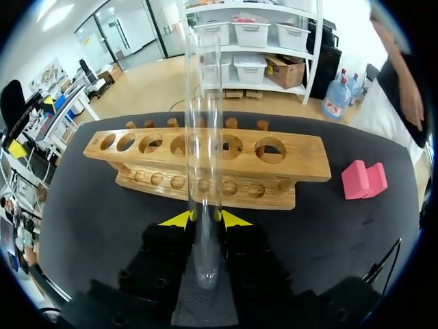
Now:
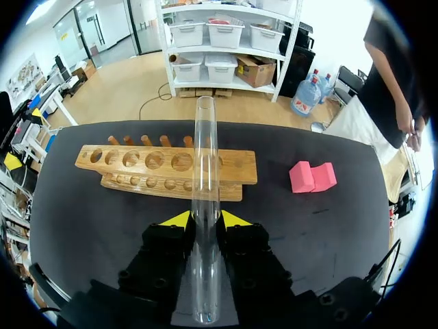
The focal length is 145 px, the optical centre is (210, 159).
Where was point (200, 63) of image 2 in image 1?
[229, 63]
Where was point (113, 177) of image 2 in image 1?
[131, 173]
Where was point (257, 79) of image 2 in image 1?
[288, 79]
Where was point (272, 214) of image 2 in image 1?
[325, 225]
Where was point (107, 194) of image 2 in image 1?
[123, 194]
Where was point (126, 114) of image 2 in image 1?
hidden
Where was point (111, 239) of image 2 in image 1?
[122, 248]
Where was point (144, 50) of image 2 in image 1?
[171, 53]
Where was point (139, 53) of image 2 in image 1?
[166, 57]
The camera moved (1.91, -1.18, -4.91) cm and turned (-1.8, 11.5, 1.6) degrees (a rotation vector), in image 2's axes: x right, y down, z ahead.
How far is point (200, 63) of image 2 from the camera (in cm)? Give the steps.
Match in image 1: (229, 63)
Lens distortion: too large to triangulate
Estimated depth ≈ 116.5 cm
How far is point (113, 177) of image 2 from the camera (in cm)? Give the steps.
Match in image 1: (131, 173)
Lens distortion: too large to triangulate
Estimated depth ≈ 20.5 cm
